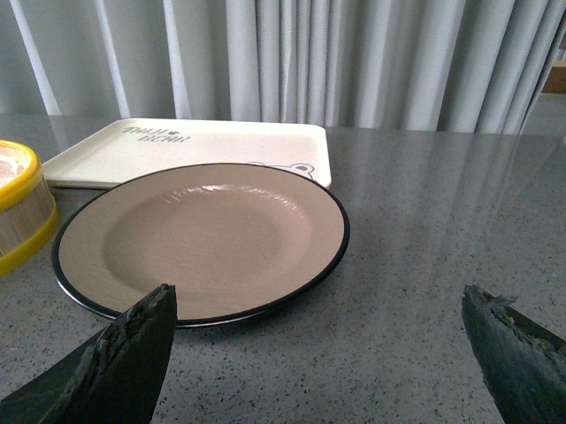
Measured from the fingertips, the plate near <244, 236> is 22.0 centimetres away.
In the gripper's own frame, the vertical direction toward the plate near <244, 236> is down.
